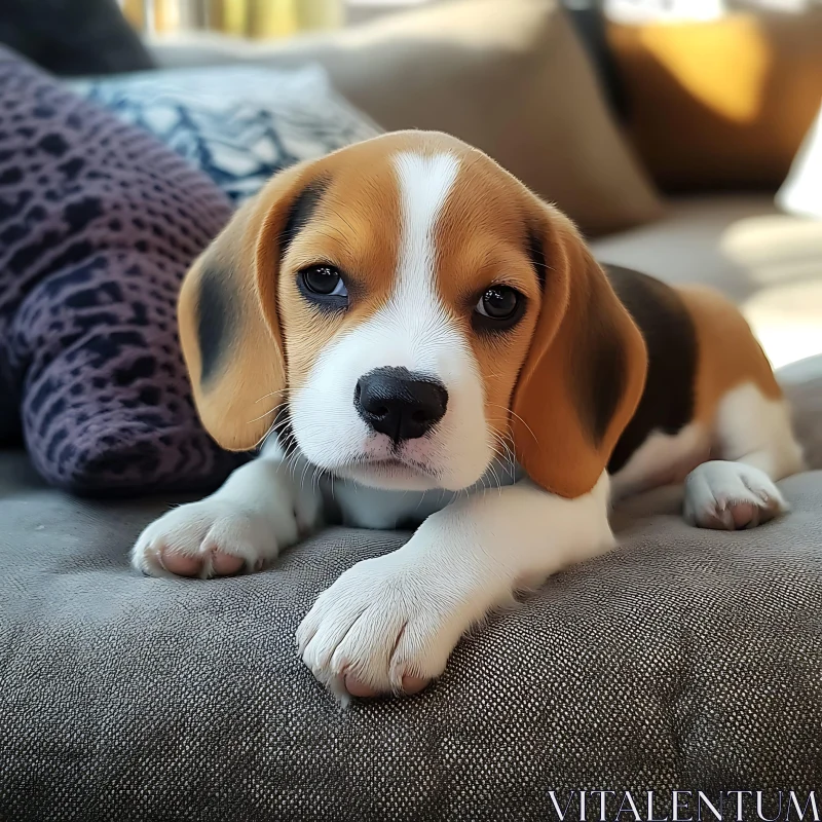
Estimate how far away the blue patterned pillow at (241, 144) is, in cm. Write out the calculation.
Edge pixels: (66, 81), (377, 132)
Physical size ≈ 15.1 cm
Size in pixels = √((377 - 66)² + (132 - 81)²) = 315 px
Focal length ≈ 1200 px
Depth = focal length · physical size / size in pixels = 1200 · 15.1 / 315 = 57.5 cm
